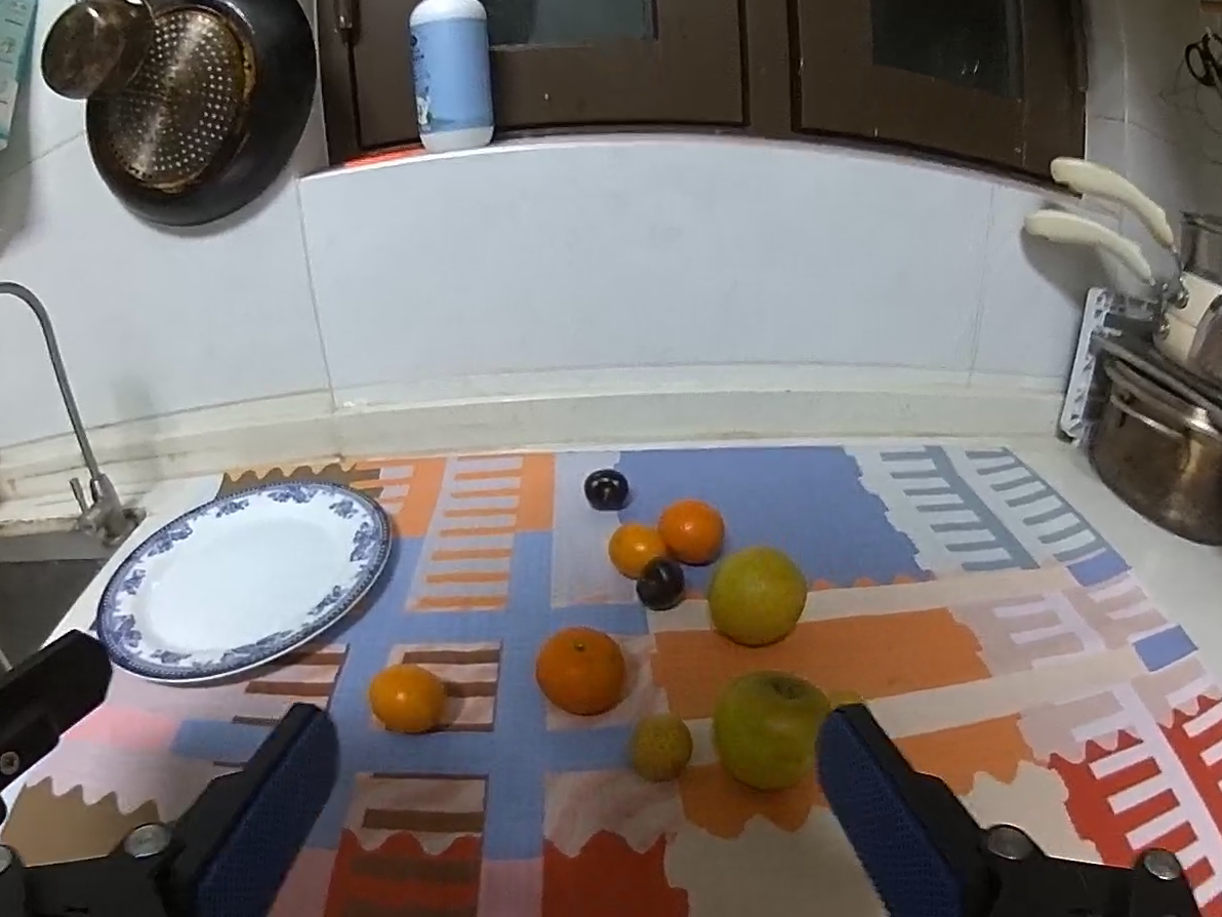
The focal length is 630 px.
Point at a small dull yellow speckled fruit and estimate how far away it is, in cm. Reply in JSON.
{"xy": [661, 743], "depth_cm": 24.7}
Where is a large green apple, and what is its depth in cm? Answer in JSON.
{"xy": [764, 724], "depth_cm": 22.7}
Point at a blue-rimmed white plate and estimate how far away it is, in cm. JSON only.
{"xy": [257, 571], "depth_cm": 38.8}
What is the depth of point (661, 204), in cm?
43.3
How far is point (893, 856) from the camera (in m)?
0.075
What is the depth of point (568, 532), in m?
0.414
